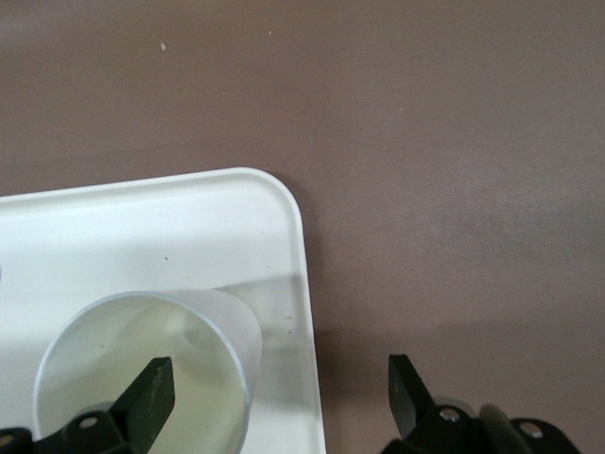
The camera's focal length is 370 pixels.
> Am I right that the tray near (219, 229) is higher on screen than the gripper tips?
Yes
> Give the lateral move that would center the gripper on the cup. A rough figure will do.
3 inches to the left
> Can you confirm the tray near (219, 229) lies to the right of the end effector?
No
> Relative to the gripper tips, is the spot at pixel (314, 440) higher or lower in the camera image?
Lower
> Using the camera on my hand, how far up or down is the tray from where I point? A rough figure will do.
2 inches up
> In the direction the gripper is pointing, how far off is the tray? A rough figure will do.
2 inches
